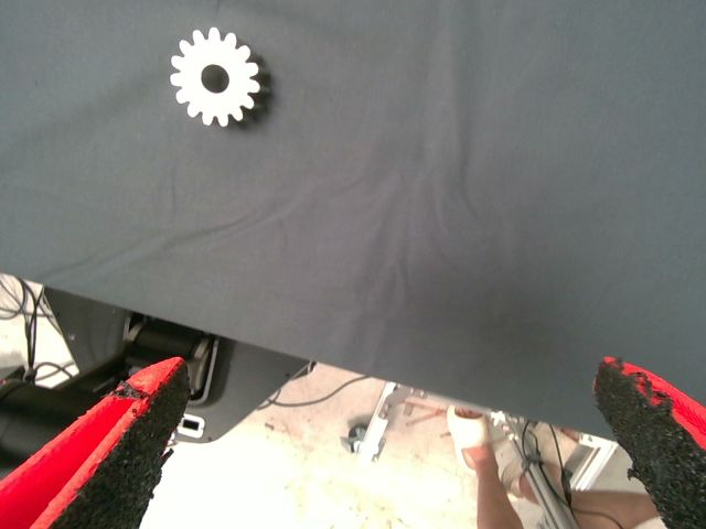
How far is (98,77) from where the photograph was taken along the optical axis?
26.4cm

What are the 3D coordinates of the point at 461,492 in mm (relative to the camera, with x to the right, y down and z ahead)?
(365, 837, 1505)

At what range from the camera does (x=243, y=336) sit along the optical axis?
1.028ft

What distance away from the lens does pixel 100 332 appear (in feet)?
3.194

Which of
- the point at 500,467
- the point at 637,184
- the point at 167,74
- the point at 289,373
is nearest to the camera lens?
the point at 167,74

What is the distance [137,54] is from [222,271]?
0.148 meters

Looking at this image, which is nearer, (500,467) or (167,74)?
(167,74)

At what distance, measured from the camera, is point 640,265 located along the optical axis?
0.316 meters

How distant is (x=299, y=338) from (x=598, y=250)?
231 millimetres

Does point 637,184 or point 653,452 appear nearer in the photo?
point 653,452

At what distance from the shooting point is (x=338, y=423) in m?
1.424

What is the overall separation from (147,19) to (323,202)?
15.5 cm

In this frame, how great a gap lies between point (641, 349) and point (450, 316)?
15.9cm

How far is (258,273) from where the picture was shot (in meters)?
0.302

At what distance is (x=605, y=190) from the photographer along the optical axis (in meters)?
0.299

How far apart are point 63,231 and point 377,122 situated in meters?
0.227

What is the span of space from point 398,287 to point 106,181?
21.3cm

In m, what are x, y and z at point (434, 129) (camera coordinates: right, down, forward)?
(0.050, -0.086, 0.282)

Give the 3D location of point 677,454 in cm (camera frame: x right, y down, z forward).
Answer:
(5.6, 3.4, 7.3)

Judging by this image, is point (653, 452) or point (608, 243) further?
point (608, 243)

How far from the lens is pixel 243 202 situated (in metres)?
0.289

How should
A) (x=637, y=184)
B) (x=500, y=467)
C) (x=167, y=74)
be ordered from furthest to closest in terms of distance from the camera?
(x=500, y=467), (x=637, y=184), (x=167, y=74)

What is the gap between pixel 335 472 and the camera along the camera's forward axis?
148.5cm
